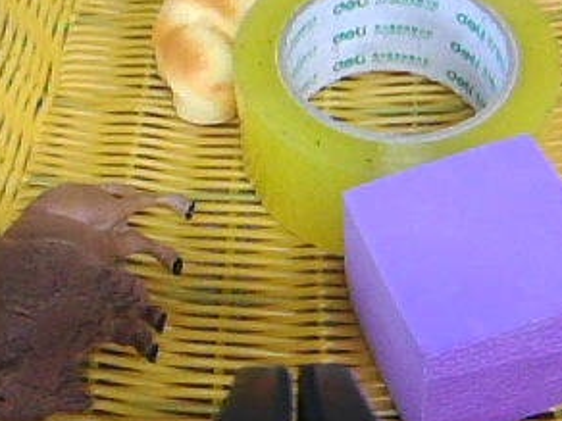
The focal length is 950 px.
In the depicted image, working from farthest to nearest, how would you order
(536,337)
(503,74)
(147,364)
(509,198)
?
(503,74), (147,364), (509,198), (536,337)

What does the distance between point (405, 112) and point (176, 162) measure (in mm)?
92

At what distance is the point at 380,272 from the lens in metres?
0.25

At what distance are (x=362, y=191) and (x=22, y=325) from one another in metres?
0.11

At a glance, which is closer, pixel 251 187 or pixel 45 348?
pixel 45 348

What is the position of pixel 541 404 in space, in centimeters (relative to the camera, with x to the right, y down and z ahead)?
(7.6, 5.7, 27.6)

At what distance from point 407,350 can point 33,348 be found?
0.353ft

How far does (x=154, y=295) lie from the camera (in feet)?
1.03

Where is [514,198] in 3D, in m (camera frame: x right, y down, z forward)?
(0.065, -0.003, 0.264)

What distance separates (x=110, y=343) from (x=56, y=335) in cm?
2.0

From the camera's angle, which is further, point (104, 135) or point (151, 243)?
point (104, 135)

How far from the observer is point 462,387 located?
0.25 m

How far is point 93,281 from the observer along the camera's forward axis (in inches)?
11.16

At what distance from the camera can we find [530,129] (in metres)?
0.29

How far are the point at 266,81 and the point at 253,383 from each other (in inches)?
8.52

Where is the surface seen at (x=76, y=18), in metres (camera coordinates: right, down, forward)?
(-0.085, -0.080, 0.394)

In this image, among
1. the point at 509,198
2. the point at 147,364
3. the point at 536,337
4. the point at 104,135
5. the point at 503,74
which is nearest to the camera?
the point at 536,337

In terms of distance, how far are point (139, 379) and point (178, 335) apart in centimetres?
1.9

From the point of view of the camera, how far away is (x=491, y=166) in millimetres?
272

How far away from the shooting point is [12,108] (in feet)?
1.13

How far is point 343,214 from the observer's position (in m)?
0.30

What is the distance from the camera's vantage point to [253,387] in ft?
0.34

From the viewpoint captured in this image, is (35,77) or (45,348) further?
(35,77)
